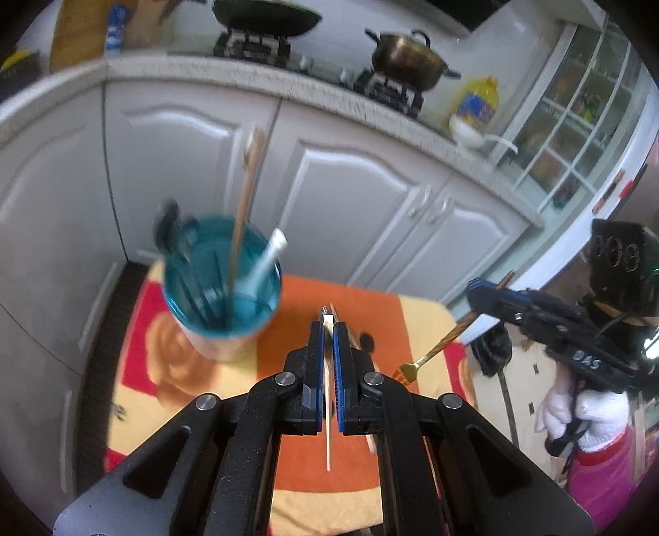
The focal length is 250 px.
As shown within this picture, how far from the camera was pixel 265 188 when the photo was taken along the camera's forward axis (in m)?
0.587

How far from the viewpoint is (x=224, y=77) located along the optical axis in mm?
349

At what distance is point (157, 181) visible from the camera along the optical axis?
0.527 m

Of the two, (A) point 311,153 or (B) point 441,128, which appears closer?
(A) point 311,153

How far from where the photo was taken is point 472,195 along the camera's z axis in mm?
609

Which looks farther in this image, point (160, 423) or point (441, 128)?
point (441, 128)

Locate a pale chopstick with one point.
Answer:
[328, 421]

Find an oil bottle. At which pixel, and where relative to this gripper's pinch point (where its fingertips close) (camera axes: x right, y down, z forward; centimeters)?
(478,103), offset (61.5, -70.5, 59.2)

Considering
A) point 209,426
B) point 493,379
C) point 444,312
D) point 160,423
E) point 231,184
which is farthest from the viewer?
point 493,379

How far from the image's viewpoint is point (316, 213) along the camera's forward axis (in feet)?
2.144

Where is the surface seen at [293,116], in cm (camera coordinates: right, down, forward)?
(-6.7, -31.6, 45.0)

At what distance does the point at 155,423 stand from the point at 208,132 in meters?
0.544

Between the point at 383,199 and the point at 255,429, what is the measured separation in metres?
0.633

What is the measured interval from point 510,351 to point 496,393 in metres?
0.354

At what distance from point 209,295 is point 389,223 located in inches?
21.58

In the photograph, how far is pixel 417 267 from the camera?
2.785ft

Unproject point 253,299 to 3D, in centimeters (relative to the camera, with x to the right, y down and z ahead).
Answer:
(-7.9, 3.2, 26.8)

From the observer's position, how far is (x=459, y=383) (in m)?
0.400

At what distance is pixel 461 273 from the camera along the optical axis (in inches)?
35.15

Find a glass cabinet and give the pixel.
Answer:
(577, 116)
